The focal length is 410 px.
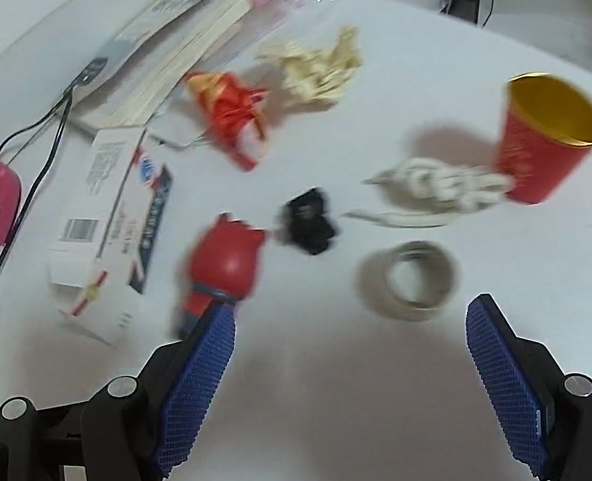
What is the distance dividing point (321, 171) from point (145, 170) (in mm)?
130

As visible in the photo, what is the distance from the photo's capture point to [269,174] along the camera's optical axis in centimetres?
30.6

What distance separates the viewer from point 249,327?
249 mm

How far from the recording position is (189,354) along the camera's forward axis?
92 mm

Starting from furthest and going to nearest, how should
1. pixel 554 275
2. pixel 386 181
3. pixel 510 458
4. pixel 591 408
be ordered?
pixel 386 181, pixel 554 275, pixel 510 458, pixel 591 408

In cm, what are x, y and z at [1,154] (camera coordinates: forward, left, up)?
(34.0, 31.8, 8.2)

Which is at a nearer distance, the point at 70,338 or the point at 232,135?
the point at 70,338

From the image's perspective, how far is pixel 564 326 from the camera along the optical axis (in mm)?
219

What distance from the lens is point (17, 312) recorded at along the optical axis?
0.269 meters

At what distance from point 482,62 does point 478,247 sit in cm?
21.8

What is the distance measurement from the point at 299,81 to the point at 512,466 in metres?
0.308

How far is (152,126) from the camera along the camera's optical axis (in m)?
0.342

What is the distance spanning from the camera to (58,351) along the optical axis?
251 mm

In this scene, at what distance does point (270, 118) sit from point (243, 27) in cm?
12.9

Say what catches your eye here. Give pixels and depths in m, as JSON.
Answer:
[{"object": "black crumpled scrap", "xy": [309, 221], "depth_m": 0.267}, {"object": "crumpled cream paper", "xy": [320, 63], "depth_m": 0.305}, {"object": "tape roll", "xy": [408, 280], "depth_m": 0.251}, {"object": "printed carton", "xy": [113, 218], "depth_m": 0.232}, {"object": "red-orange wrapper", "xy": [231, 112], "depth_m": 0.297}, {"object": "red cup", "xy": [546, 139], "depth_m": 0.207}]

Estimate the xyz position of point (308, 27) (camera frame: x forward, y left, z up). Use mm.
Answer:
(400, -8, 233)

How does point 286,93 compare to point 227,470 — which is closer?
point 227,470

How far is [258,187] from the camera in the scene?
301 mm
